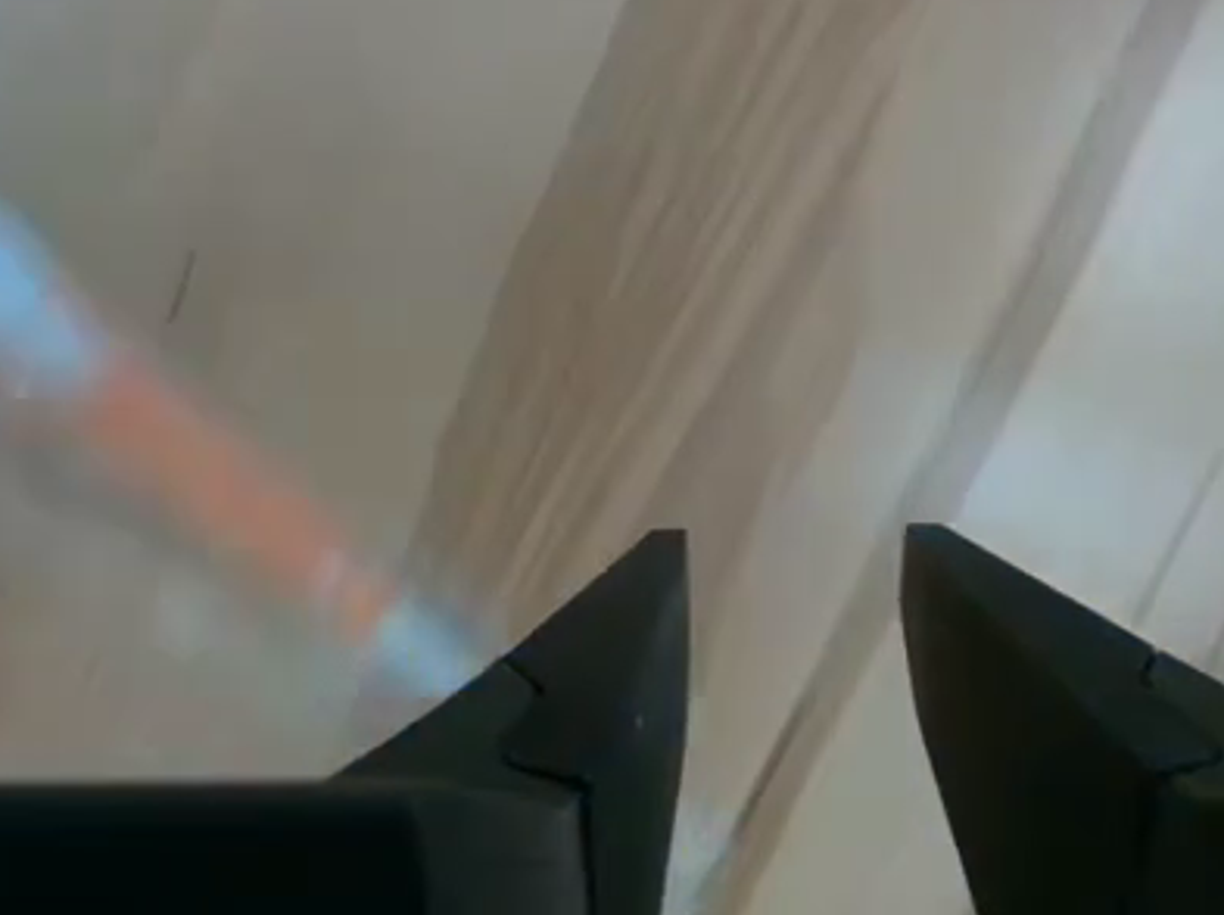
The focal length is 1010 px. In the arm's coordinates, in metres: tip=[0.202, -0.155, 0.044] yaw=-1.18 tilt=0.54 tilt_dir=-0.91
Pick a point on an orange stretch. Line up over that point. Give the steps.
Orange stretch: at (182, 455)
Spot straight below the gripper: (601, 431)
Error right in the picture: about -0.058 m
Error up in the picture: about 0.006 m, ignoring height (the point only appears below the landing spot because of the viewpoint)
Picture right, in the arm's axes = (cos(yaw), sin(yaw)) = (cos(-1.18), sin(-1.18)) = (0.381, -0.925)
Picture up, in the arm's axes = (-sin(yaw), cos(yaw)) = (0.925, 0.381)
Move = error right * picture right + error up * picture up = -0.058 * (0.381, -0.925) + 0.006 * (0.925, 0.381) = (-0.017, 0.056) m
Goal = tip + move = (0.202, -0.155) + (-0.017, 0.056) = (0.185, -0.099) m
Distance to move = sqrt((-0.017)^2 + 0.056^2) = 0.059 m
Lined up before the move (within 0.02 m)? 0.059 >= 0.02, so no
